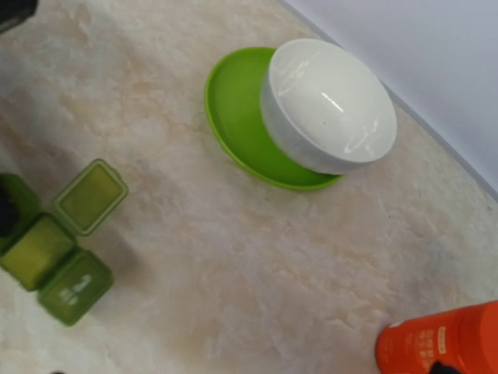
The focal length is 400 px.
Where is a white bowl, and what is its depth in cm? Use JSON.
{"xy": [329, 114], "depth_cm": 35.4}
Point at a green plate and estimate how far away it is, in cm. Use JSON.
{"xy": [234, 81], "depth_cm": 35.4}
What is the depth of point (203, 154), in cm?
32.1
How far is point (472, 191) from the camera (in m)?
0.44
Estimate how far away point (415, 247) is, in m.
0.37
